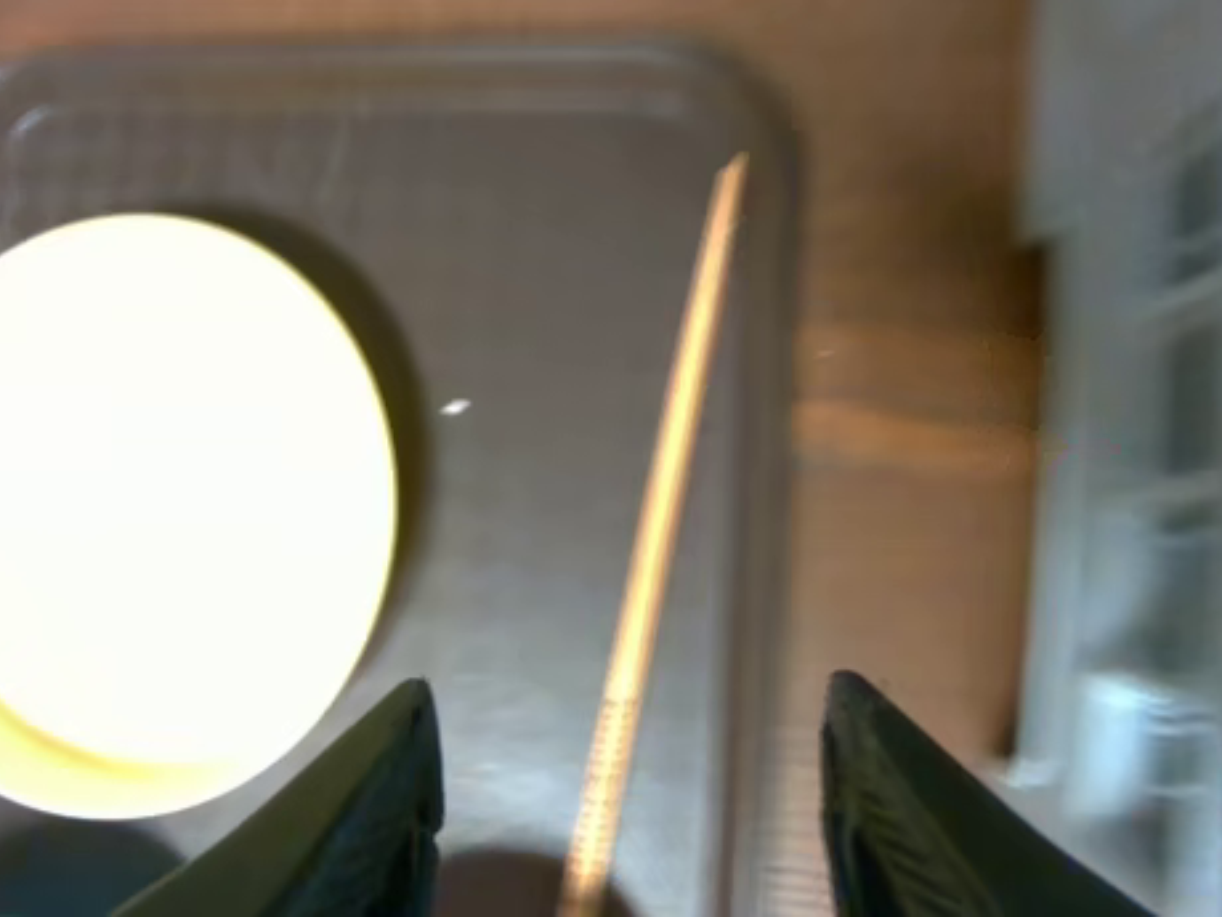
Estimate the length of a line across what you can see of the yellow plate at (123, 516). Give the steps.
True size ≈ 18.6 cm
Opposite edges: (122, 216), (122, 817)
Size in the image = 817 − 216 = 601 px
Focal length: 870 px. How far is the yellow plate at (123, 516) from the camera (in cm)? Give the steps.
Depth = focal length × true size / size in the image = 870 × 18.6 / 601 = 26.9 cm
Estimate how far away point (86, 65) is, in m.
0.298
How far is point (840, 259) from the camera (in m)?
0.264
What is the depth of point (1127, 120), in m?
0.199
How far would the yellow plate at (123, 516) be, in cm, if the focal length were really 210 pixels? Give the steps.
Depth = focal length × true size / size in the image = 210 × 18.6 / 601 = 6.5 cm
